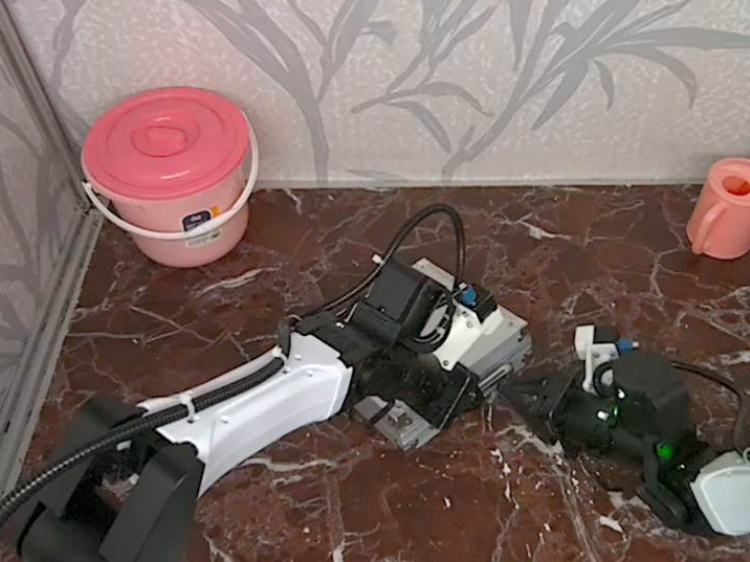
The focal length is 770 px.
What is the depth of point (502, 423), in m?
0.973
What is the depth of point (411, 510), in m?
0.903
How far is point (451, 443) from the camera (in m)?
0.958
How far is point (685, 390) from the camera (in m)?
0.701
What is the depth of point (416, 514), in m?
0.899
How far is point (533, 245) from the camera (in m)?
1.165
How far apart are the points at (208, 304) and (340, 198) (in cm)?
27.2
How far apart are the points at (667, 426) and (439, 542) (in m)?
0.315
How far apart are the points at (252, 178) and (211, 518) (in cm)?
45.4
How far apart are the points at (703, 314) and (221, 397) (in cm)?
76.2
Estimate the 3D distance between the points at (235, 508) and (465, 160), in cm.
63.4
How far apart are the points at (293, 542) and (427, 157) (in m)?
0.624
